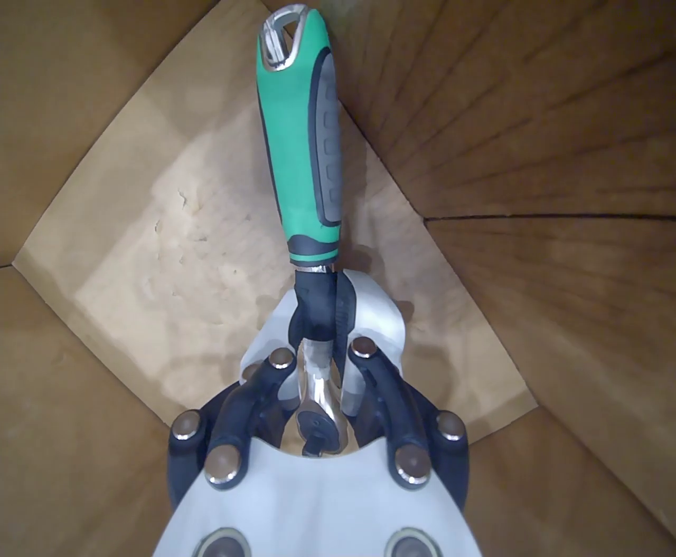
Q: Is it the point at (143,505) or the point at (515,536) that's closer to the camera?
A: The point at (515,536)
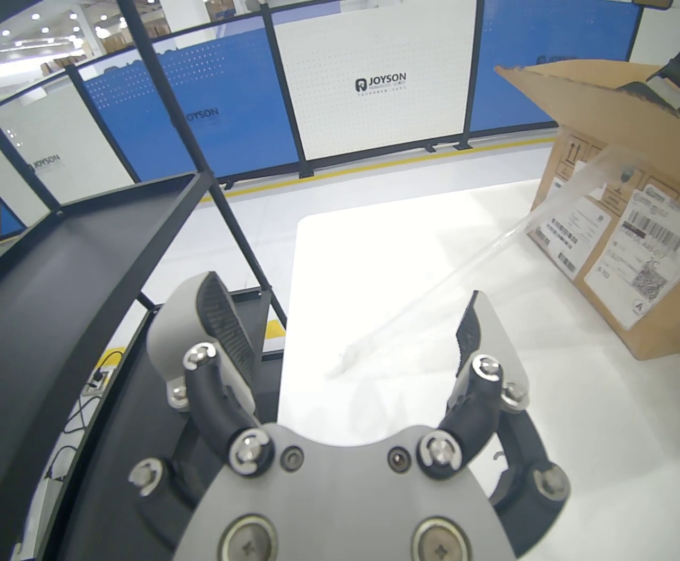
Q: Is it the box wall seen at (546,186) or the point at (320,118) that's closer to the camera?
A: The box wall seen at (546,186)
